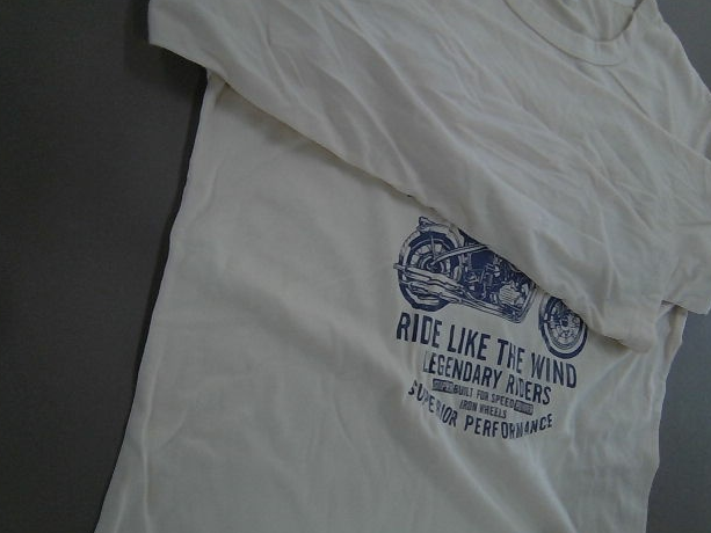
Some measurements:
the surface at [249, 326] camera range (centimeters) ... 27.0
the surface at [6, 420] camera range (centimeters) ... 22.0
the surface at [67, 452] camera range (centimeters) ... 23.1
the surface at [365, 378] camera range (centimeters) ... 30.1
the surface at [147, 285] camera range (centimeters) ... 24.9
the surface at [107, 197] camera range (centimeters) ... 24.2
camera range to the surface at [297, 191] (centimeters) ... 28.6
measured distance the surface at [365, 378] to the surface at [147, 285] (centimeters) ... 12.7
